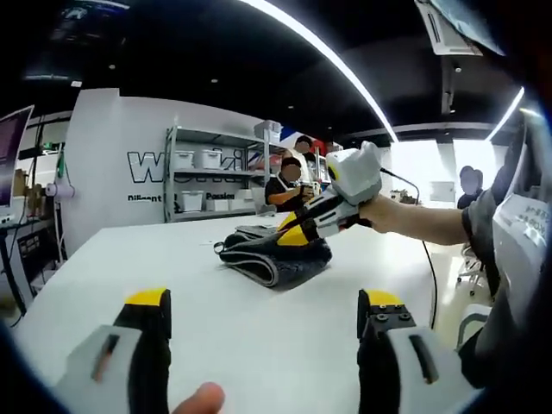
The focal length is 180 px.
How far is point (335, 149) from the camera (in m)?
5.759
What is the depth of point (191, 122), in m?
2.785
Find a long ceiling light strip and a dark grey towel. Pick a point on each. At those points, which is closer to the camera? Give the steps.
Long ceiling light strip: pixel (340, 65), depth: about 178.4 cm
Dark grey towel: pixel (250, 250), depth: about 32.3 cm
Depths: 32.3 < 178.4
Answer: dark grey towel
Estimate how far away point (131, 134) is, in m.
1.982
